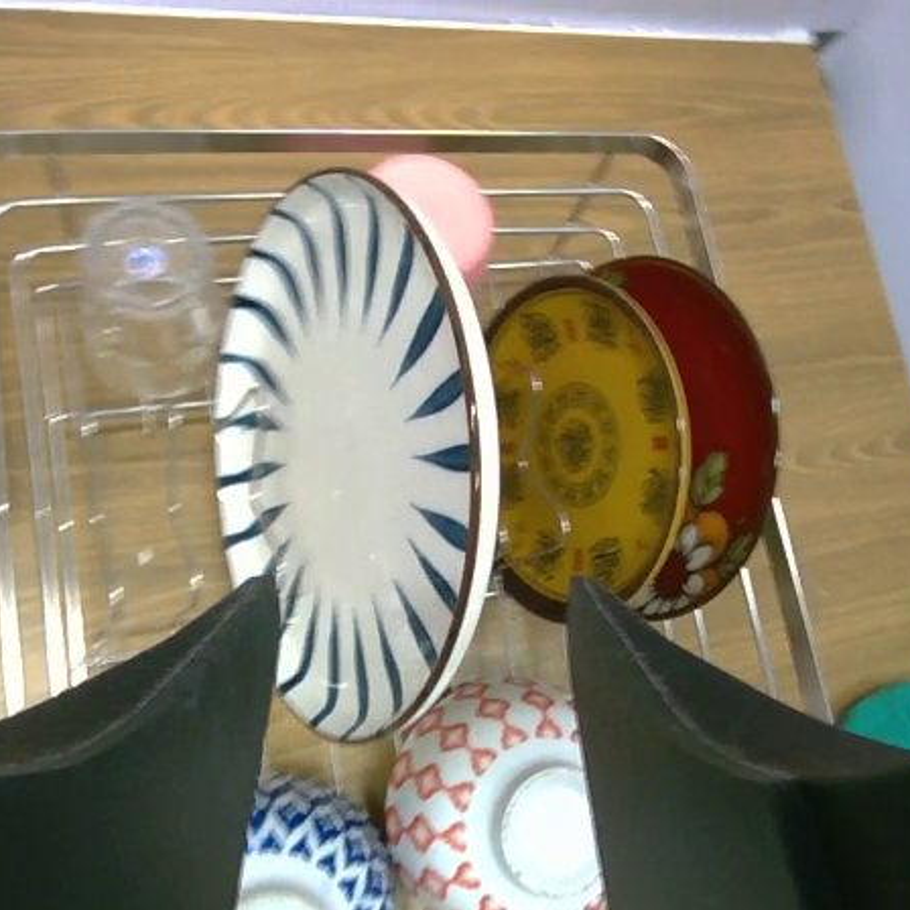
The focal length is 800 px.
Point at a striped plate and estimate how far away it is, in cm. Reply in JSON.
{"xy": [356, 421], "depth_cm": 28.4}
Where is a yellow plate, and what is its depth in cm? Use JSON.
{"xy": [586, 376], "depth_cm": 34.8}
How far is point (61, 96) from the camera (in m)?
0.408
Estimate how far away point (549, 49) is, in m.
0.501
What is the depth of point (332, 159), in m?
0.442
